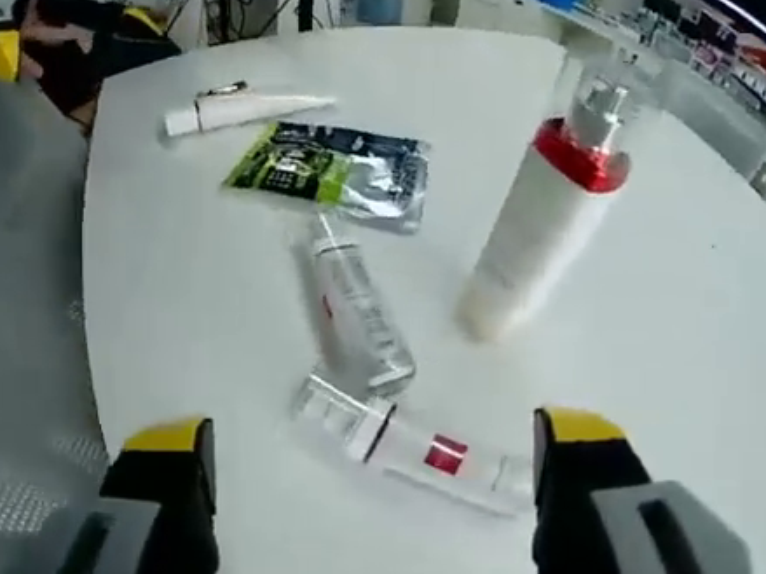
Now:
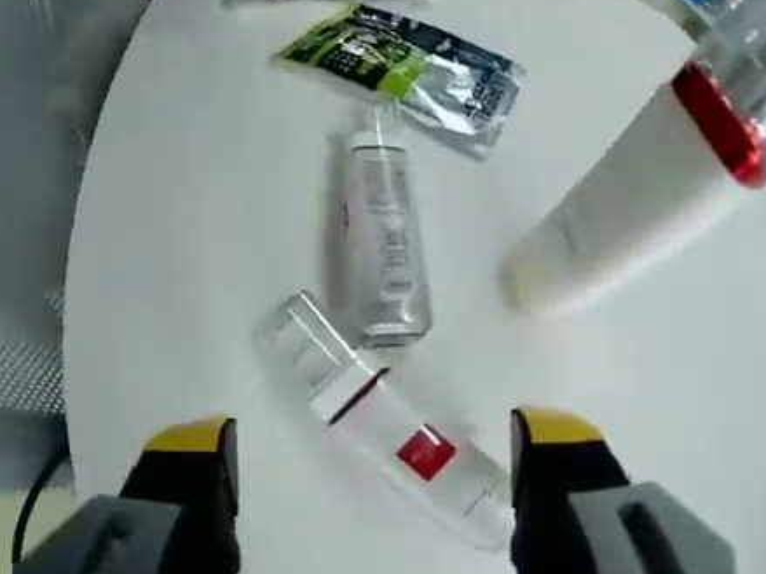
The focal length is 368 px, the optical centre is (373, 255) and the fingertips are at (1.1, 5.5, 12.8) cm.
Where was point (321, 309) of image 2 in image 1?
[330, 381]
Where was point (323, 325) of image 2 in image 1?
[335, 392]
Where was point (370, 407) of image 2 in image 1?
[391, 439]
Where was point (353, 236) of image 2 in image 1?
[338, 321]
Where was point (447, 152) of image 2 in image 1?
[385, 235]
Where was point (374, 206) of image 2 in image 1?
[346, 295]
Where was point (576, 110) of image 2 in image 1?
[479, 165]
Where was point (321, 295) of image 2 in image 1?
[327, 369]
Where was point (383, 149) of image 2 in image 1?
[338, 248]
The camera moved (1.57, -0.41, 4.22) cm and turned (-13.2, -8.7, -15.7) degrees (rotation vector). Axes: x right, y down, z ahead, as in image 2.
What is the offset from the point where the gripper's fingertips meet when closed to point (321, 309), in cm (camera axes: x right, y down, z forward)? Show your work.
Match in image 1: (330, 381)
Lens distortion: too large to triangulate
Estimated depth ≈ 14.0 cm
Right of the camera = (x - centre x) × depth / focal length = (321 - 373) × 14.0 / 368 = -2.0 cm
Down from the camera = (y - centre y) × depth / focal length = (309 - 255) × 14.0 / 368 = 2.1 cm
From the fingertips = (right, down, depth) - fingertips = (-2.0, 2.1, 14.0) - (1.1, 5.5, 12.8) = (-3.1, -3.4, 1.2) cm
Would closing now pinch that exact spot? no
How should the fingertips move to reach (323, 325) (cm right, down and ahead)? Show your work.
Match in image 1: (335, 392)
Lens distortion: too large to triangulate
Estimated depth ≈ 13.3 cm
Right of the camera = (x - centre x) × depth / focal length = (323 - 373) × 13.3 / 368 = -1.8 cm
Down from the camera = (y - centre y) × depth / focal length = (325 - 255) × 13.3 / 368 = 2.5 cm
From the fingertips = (right, down, depth) - fingertips = (-1.8, 2.5, 13.3) - (1.1, 5.5, 12.8) = (-2.9, -3.0, 0.5) cm
Would closing now pinch that exact spot? no
